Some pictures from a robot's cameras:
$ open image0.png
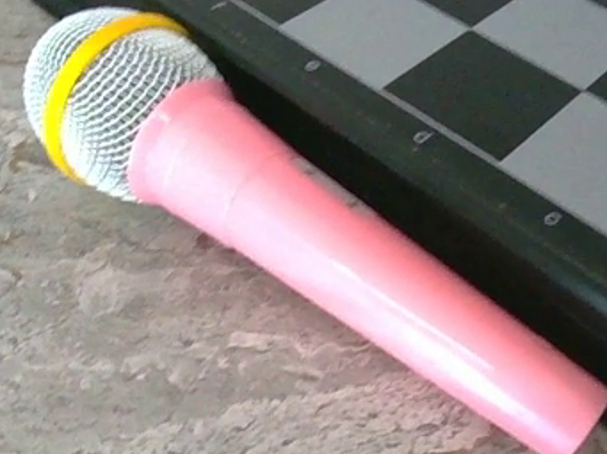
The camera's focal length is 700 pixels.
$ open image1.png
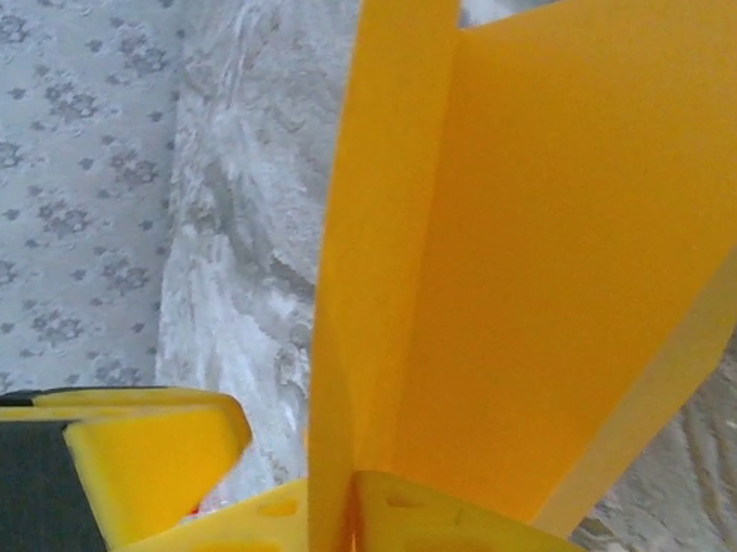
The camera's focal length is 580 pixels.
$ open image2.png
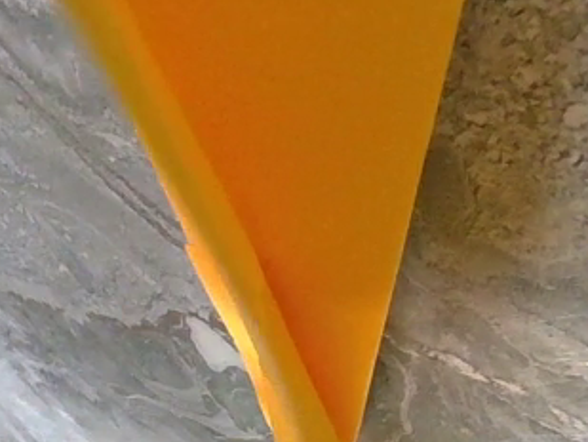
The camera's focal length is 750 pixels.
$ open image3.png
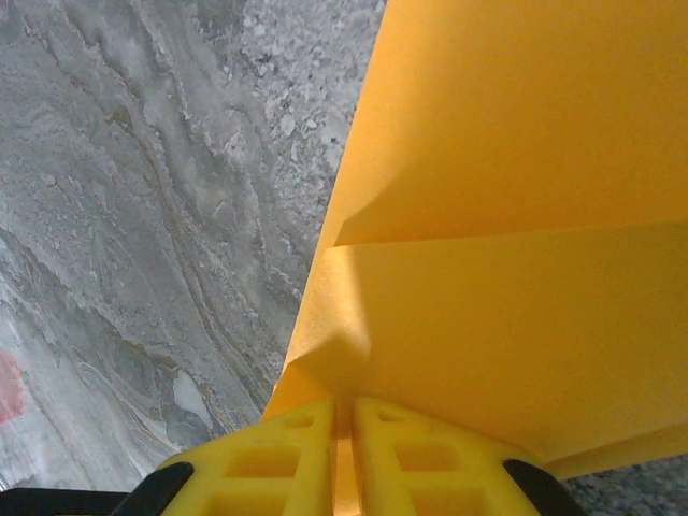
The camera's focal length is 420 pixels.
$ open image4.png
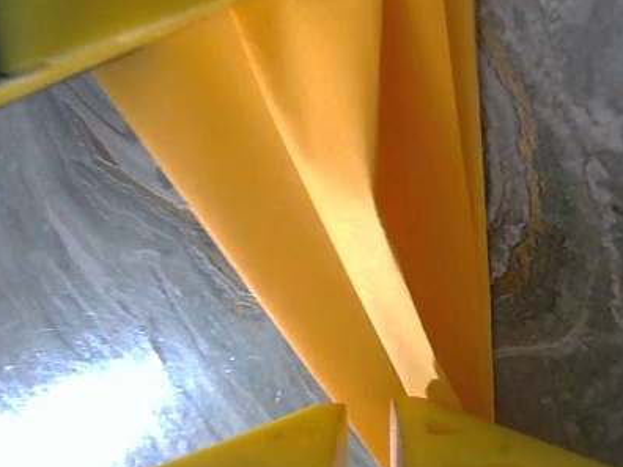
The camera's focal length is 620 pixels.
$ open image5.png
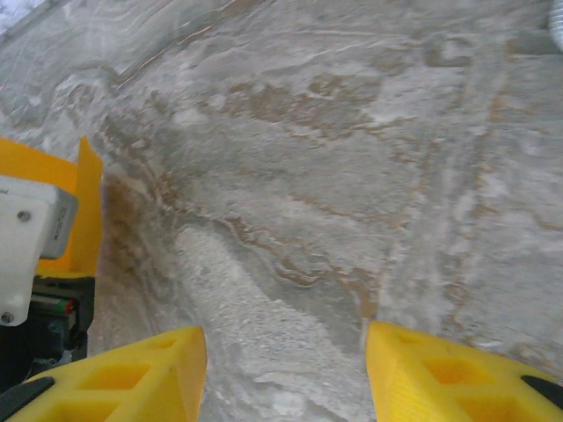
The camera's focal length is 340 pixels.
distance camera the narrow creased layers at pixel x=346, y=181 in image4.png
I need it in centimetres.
Approximately 8.6cm.
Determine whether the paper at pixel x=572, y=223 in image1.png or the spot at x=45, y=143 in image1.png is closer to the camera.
The paper at pixel x=572, y=223 in image1.png, by the look of it.
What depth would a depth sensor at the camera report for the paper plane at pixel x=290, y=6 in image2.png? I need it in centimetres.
Estimated at 8.3cm.
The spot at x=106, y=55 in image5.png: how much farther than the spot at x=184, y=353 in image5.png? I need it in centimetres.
My estimate is 27.6cm.
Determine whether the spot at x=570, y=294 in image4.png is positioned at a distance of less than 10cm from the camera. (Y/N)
Y
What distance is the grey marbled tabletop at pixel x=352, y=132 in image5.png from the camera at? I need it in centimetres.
It's roughly 21.8cm from the lens.
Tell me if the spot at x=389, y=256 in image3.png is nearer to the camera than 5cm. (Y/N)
N
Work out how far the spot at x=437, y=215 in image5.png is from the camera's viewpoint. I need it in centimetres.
About 18.9cm.
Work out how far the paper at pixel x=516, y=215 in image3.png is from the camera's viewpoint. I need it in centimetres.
It's roughly 6.0cm from the lens.
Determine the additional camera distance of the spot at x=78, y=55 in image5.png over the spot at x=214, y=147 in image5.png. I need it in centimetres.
10.8cm behind.
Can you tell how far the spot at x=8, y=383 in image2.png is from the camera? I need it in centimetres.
Roughly 40.2cm from the viewpoint.
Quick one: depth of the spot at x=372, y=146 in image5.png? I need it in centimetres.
21.0cm from the camera.
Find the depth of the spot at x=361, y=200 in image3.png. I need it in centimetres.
Roughly 7.6cm from the viewpoint.
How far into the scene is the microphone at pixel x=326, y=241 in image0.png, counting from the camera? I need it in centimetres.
Somewhere near 17.0cm.
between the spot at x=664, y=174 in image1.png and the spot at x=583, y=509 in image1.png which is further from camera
I'd go with the spot at x=583, y=509 in image1.png.
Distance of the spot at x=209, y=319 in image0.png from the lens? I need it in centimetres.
Approximately 19.1cm.
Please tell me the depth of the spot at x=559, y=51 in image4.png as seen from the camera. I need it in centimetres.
Somewhere near 6.8cm.
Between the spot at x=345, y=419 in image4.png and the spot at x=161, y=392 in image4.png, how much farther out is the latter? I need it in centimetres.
It's 6.3cm farther away.
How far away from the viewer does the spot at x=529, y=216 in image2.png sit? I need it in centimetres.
Roughly 9.0cm from the viewpoint.
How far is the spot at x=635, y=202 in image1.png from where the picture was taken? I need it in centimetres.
Its depth is about 13.2cm.
